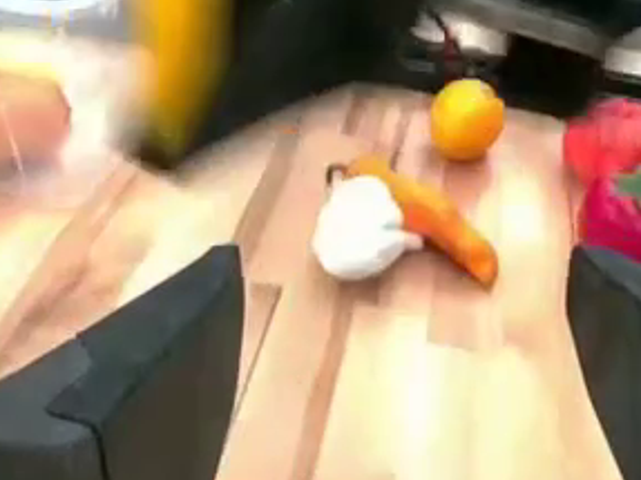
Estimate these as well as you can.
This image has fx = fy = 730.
**Question:** Given a 10 centimeters finger opening, is the orange fruit at column 467, row 110 narrow enough? (Y/N)
**Answer:** Y

**Question:** With the wrist camera held in place, toward which side should the orange fruit at column 467, row 110 be moved to centre it horizontally in the image?
**Answer:** Left

